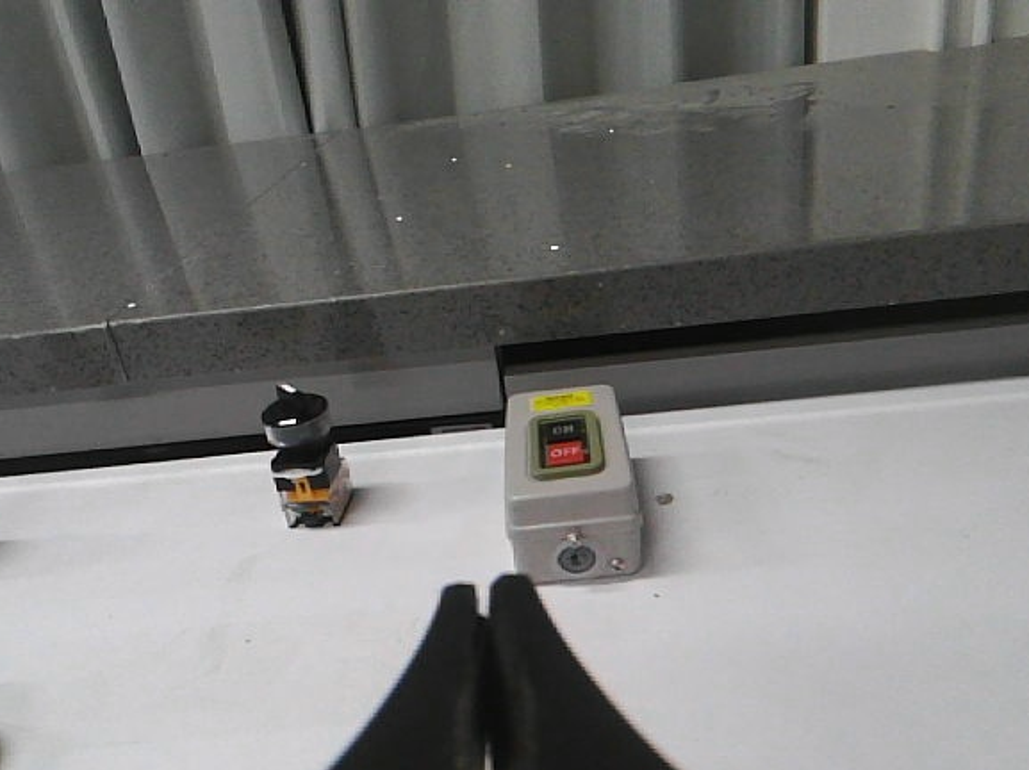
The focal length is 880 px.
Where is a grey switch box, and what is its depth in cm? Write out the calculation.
Pixel: (575, 521)
Edge pixels: (505, 491), (633, 478)
Size in pixels = sqrt((633 - 505)^2 + (491 - 478)^2) = 129 px
True size ≈ 5.5 cm
Distance = focal length * true size / size in pixels = 880 * 5.5 / 129 = 37.5 cm
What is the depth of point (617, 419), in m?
0.422
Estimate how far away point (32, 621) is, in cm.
42.8
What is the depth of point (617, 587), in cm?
38.7
